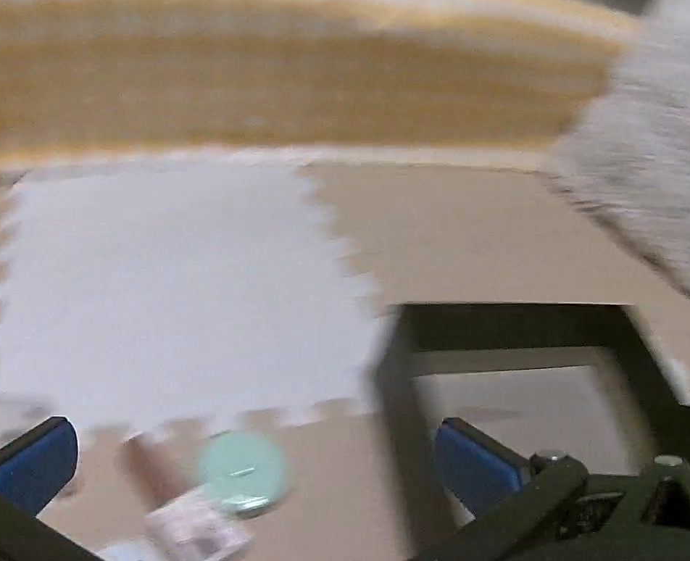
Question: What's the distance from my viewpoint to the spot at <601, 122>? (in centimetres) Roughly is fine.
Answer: It's about 58 cm away.

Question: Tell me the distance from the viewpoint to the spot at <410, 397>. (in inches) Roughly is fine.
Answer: 11 in, roughly.

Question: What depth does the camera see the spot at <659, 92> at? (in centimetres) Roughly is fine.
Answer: The spot at <659, 92> sits about 52 cm away.

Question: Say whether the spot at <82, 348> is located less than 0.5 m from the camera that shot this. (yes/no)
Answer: yes

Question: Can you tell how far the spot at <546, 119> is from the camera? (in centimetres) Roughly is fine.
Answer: 61 cm or so.

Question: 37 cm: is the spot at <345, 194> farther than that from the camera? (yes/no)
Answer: yes

